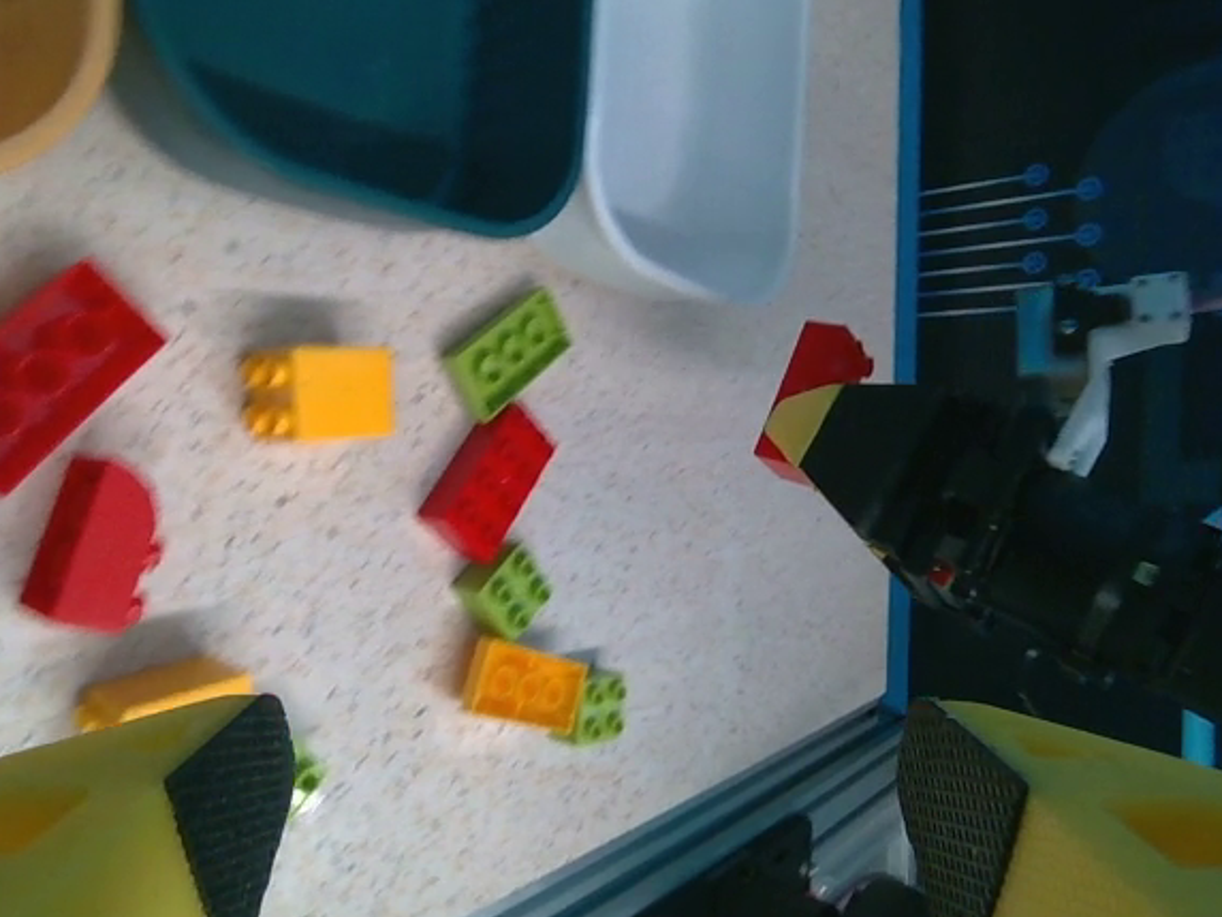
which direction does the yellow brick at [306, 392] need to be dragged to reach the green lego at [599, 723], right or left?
Right.

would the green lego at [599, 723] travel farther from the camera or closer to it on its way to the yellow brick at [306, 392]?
Closer.

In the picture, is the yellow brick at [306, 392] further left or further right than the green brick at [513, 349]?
Left.

